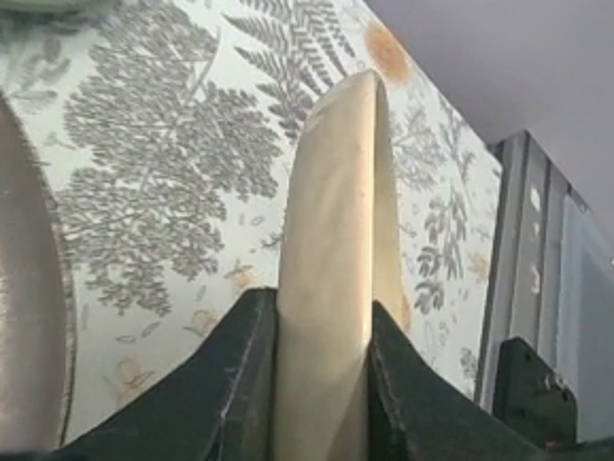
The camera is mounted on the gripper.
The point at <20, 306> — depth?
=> 22.0 cm.
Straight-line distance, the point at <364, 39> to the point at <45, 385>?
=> 33.8 cm.
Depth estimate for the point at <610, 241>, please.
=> 66.3 cm.
